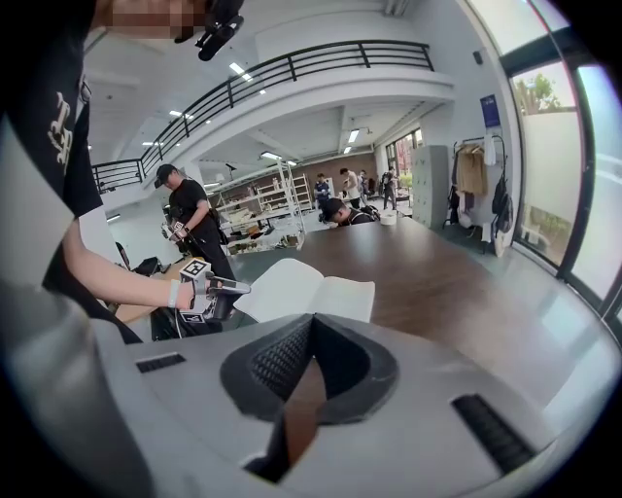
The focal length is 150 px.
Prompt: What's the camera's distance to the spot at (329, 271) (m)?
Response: In camera coordinates, the spot at (329, 271) has a depth of 0.61 m.

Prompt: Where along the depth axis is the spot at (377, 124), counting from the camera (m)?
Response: The distance between the camera and the spot at (377, 124) comes out to 3.52 m.

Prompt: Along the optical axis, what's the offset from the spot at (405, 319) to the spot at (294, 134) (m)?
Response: Taking the spot at (405, 319) as the reference, the spot at (294, 134) is farther away by 3.25 m.

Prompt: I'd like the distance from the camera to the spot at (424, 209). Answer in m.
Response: The distance from the camera to the spot at (424, 209) is 2.78 m.

